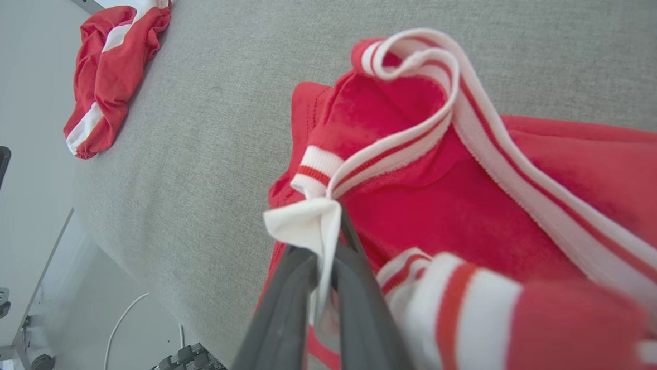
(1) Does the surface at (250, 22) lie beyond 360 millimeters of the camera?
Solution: No
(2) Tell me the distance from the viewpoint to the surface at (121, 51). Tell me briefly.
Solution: Roughly 353 millimeters from the viewpoint.
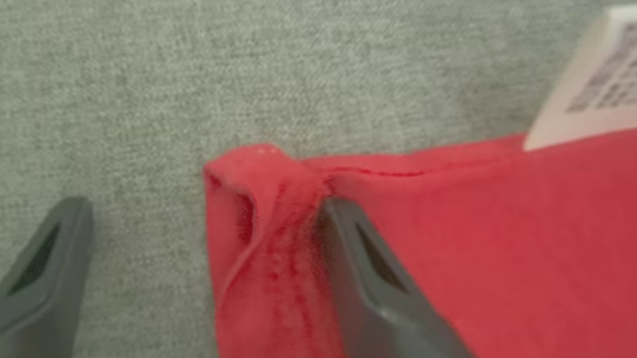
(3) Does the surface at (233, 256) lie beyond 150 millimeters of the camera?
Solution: No
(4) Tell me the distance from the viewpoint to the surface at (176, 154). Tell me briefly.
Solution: Roughly 99 millimeters from the viewpoint.
